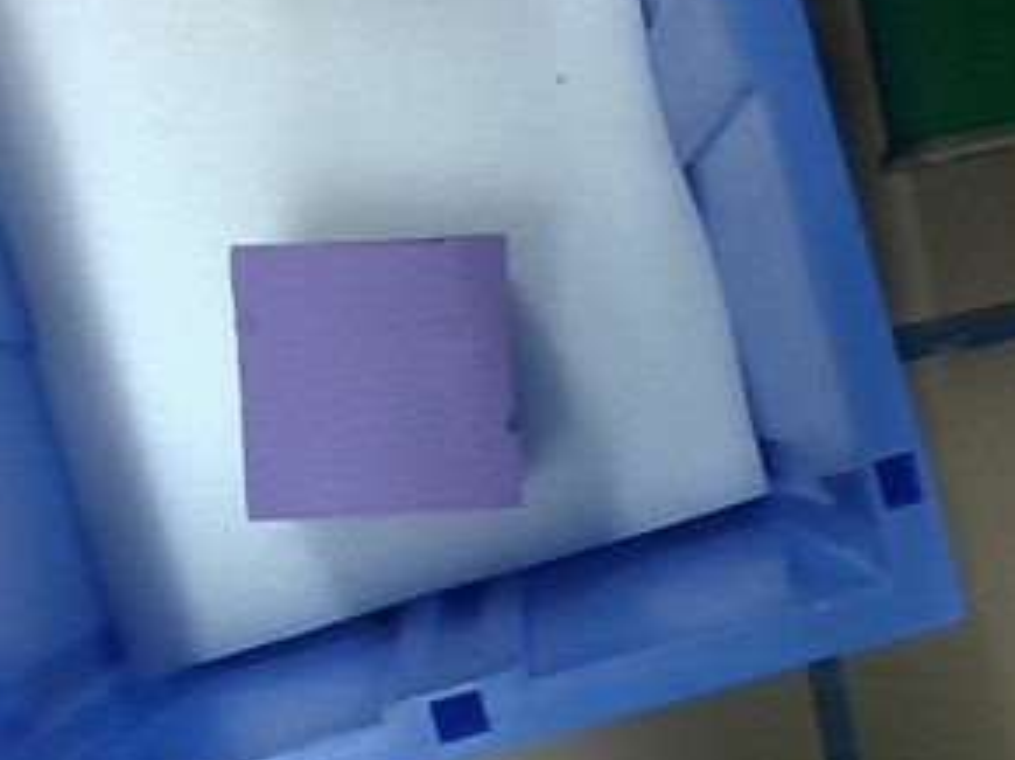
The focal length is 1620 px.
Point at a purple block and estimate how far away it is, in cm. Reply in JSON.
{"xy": [376, 372], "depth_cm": 35.5}
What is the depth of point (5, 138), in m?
0.40
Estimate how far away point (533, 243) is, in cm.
40.7
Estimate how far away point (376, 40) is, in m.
0.40
